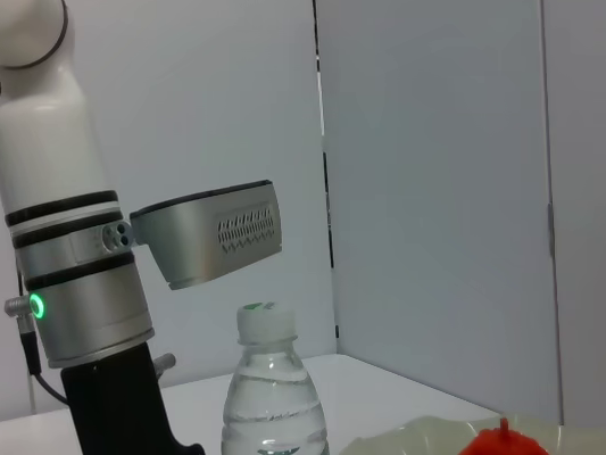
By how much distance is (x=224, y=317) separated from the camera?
2.998 feet

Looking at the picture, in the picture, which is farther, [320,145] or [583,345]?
[320,145]

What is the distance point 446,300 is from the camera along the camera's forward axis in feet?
2.497

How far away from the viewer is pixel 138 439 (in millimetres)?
362

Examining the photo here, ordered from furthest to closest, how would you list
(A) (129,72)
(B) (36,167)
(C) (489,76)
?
(A) (129,72) → (C) (489,76) → (B) (36,167)

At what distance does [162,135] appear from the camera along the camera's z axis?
868mm

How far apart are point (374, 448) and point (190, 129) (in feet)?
1.697

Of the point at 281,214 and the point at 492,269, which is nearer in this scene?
the point at 492,269

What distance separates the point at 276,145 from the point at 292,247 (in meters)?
0.143

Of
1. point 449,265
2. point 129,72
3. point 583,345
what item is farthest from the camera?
point 129,72

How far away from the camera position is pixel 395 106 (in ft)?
2.656

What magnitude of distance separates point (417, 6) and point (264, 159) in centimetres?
29.2

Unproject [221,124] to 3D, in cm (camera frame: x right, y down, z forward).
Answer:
(-10.7, -13.5, 90.1)

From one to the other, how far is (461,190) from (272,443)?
421mm

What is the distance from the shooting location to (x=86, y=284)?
0.353 meters

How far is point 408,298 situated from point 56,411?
431 millimetres

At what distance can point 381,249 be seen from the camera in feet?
2.842

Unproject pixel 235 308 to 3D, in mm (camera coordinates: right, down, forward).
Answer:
(-90, 109, 921)

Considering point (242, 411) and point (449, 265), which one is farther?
point (449, 265)

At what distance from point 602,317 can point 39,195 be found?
454 mm

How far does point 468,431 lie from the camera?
526 mm

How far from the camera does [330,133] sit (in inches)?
37.39

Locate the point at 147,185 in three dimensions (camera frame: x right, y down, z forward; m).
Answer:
(-0.195, -0.052, 0.863)
